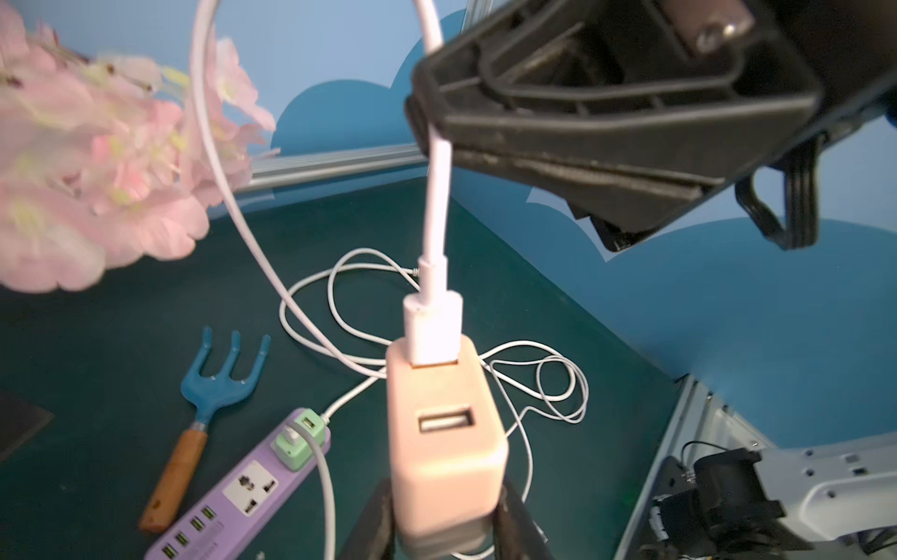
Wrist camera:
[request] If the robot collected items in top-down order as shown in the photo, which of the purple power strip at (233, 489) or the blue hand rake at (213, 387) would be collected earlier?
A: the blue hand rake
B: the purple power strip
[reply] A: the blue hand rake
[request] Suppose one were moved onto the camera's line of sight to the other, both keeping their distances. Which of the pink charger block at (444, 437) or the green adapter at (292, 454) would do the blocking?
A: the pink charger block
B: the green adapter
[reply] A: the pink charger block
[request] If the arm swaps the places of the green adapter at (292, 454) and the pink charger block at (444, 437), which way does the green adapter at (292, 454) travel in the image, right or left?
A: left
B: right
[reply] B: right
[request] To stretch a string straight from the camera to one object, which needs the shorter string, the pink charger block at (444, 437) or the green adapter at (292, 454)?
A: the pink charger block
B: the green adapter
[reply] A: the pink charger block
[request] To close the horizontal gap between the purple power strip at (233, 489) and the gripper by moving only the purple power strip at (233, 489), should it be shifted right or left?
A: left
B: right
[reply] B: right
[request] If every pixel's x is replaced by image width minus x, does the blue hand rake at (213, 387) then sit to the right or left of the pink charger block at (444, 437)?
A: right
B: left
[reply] A: right
